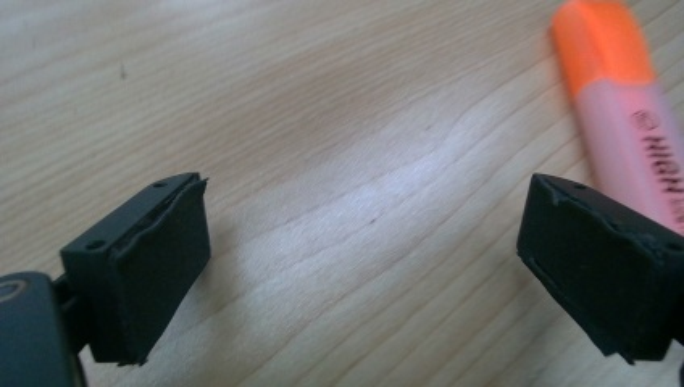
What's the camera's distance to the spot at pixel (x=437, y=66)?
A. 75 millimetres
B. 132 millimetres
B
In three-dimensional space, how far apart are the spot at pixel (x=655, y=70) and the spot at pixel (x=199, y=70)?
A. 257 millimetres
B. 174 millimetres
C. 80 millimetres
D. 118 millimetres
B
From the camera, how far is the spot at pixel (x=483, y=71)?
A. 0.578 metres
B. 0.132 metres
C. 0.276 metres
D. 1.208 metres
B
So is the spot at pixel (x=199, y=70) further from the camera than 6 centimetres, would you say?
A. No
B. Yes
B
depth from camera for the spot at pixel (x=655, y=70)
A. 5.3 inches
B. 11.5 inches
A
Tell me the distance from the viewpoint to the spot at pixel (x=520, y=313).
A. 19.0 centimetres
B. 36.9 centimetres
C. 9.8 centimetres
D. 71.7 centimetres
C
